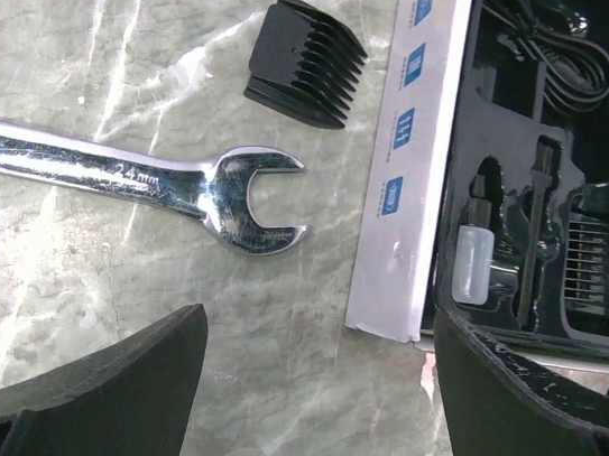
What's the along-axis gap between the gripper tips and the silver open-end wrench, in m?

Roughly 0.067m ahead of the tips.

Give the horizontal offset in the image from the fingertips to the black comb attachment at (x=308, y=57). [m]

It comes to 0.008m left.

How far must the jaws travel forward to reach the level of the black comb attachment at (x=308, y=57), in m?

0.126m.

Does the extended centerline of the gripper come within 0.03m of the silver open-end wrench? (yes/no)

No.

